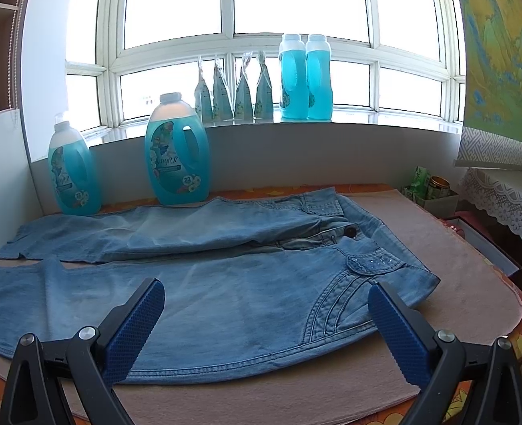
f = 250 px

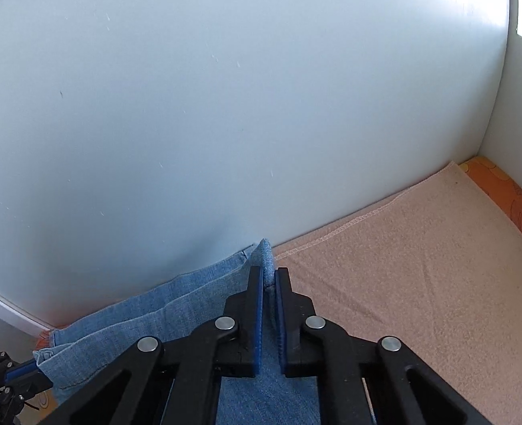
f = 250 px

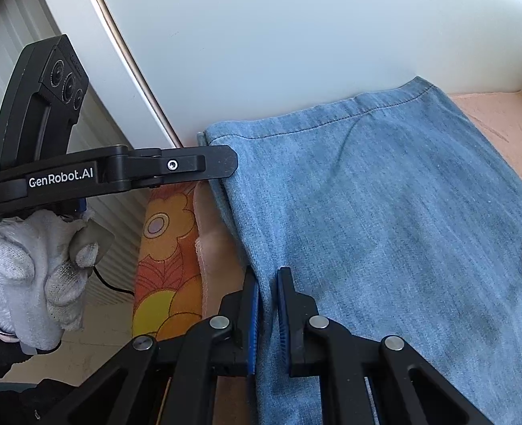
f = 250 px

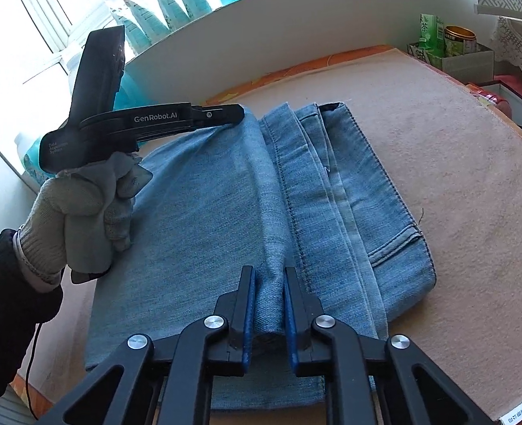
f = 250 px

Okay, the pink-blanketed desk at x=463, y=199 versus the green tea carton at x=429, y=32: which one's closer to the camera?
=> The pink-blanketed desk is nearer the lens.
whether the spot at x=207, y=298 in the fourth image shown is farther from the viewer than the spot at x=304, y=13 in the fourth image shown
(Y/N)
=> N
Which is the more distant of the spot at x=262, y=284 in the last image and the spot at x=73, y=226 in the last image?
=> The spot at x=73, y=226 in the last image is more distant.
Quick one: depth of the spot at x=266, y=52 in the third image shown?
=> It's roughly 17.3 cm from the lens.
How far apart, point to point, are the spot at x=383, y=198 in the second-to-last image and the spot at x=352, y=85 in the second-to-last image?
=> Looks like 13.0 cm.
